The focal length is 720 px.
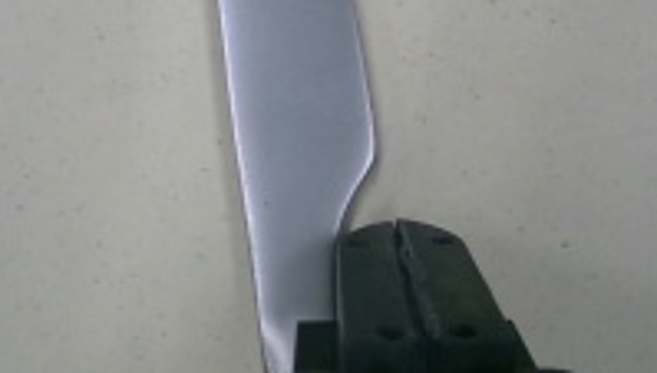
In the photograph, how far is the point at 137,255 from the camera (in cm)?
11.1

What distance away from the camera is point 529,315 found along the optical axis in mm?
112

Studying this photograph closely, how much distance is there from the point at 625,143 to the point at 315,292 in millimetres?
58

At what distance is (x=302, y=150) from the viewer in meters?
0.110

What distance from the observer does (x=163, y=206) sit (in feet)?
0.369

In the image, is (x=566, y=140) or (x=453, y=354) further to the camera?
(x=566, y=140)

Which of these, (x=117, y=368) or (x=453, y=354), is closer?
(x=453, y=354)

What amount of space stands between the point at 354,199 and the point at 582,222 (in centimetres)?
3.9

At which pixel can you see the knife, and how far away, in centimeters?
(298, 117), 11.3 centimeters

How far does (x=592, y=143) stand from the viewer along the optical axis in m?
0.115

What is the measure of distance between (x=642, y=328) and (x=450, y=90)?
49 millimetres

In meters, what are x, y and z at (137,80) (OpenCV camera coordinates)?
(-0.030, -0.016, 0.114)

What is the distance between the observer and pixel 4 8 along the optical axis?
0.114 metres

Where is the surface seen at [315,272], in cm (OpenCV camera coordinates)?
(-0.2, 1.1, 9.5)

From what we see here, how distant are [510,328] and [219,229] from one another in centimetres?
5.2

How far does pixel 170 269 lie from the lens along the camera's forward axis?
0.366ft

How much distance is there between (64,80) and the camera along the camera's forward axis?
0.113 meters
